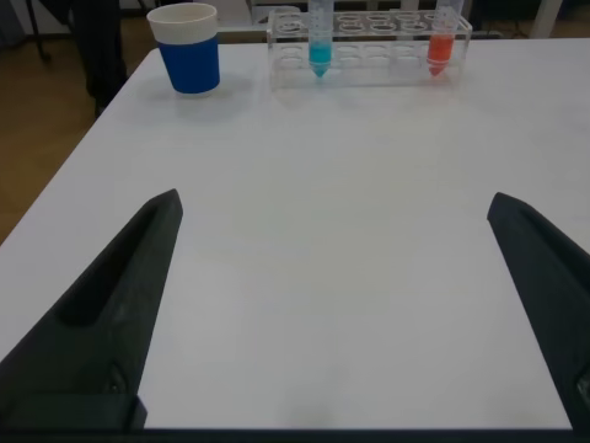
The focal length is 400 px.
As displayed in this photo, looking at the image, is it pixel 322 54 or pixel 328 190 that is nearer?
pixel 328 190

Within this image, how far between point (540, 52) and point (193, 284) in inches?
23.48

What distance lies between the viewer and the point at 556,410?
213mm

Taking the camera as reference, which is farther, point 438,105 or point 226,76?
point 226,76

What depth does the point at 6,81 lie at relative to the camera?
90.50 inches

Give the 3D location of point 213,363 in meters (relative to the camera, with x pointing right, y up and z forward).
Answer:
(-0.049, -0.085, 0.240)

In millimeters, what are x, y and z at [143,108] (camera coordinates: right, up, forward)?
(-180, 133, 474)

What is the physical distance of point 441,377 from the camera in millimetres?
228

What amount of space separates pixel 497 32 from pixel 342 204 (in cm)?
300.8

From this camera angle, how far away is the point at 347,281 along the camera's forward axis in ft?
0.921

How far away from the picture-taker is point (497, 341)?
0.795 feet

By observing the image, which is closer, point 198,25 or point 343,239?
point 343,239

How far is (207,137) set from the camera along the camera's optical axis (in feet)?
1.390

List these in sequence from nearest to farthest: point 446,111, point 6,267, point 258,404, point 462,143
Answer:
point 258,404 < point 6,267 < point 462,143 < point 446,111

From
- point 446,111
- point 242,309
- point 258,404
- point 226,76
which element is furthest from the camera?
point 226,76

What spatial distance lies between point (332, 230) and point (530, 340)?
0.153m

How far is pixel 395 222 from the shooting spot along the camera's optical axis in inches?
12.64

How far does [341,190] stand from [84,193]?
0.760 ft

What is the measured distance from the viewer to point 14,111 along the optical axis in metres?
2.024

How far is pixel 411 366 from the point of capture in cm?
23.3

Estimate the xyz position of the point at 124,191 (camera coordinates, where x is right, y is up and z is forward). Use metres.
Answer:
(-0.154, 0.027, 0.363)

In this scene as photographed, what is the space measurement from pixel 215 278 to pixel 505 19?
343.8 cm

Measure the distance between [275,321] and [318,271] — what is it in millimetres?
50
